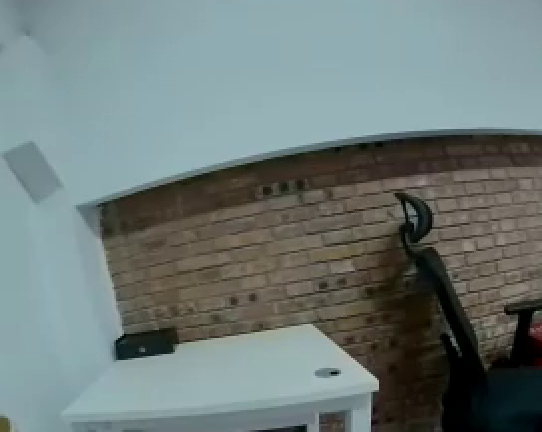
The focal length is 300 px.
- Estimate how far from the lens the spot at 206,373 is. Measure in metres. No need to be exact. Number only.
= 0.79
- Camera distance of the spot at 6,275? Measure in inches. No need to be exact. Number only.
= 27
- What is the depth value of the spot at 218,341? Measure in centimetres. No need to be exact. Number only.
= 113
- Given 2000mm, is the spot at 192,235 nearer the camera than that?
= yes
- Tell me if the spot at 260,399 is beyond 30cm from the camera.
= yes
